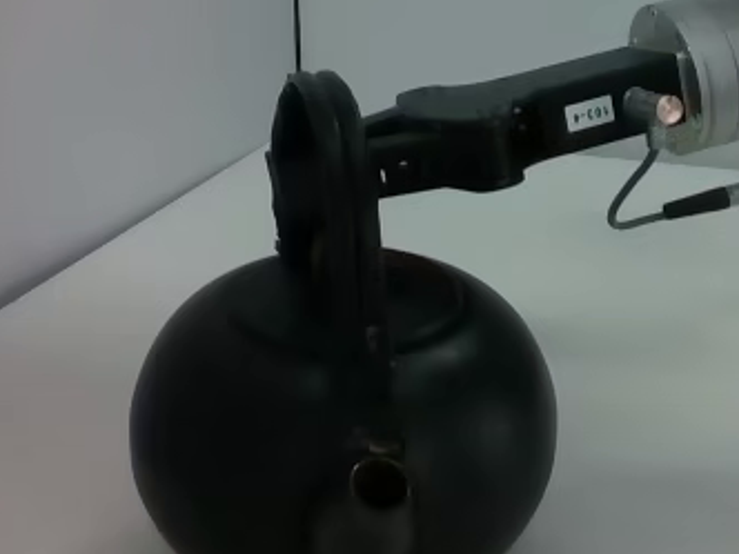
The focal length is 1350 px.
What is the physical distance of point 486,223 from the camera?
2.563ft

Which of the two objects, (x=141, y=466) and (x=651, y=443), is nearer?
(x=141, y=466)

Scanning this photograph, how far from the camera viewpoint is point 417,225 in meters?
0.780

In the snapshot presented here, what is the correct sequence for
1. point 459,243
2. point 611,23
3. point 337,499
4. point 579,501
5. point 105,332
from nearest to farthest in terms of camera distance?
point 337,499
point 579,501
point 105,332
point 459,243
point 611,23

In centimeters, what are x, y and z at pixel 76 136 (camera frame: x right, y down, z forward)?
(-15.5, -7.5, 72.4)

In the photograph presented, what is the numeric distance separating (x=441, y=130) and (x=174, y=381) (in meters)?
0.121

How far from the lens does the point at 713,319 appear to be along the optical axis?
2.130ft

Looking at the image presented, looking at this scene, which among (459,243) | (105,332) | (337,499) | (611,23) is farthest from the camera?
(611,23)

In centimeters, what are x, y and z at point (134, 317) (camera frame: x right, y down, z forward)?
(-11.3, 1.9, 66.6)

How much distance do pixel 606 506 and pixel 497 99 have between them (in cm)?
15.5

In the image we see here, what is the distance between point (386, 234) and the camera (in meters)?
0.769

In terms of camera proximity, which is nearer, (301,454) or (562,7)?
(301,454)

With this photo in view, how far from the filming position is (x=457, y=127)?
44.7 centimetres

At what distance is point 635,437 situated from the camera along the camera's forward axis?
21.43 inches

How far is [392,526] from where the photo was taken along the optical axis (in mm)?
389

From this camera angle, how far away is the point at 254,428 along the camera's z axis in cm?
39.0

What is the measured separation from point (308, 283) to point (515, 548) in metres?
0.128

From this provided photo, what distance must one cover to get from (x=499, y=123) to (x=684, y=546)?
16.0 centimetres

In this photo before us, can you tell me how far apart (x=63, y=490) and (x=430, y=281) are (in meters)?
0.177

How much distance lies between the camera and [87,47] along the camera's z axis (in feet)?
2.358

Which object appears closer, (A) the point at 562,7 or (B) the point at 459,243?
(B) the point at 459,243

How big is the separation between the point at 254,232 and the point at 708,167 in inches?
12.12

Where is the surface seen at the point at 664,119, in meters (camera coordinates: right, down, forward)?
(0.101, -0.054, 0.459)
